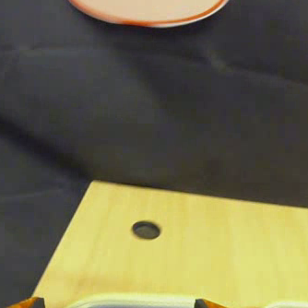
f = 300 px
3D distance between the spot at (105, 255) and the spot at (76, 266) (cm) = 5.3
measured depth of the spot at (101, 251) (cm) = 44.0
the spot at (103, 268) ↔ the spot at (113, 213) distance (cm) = 15.0
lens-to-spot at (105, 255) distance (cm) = 43.5
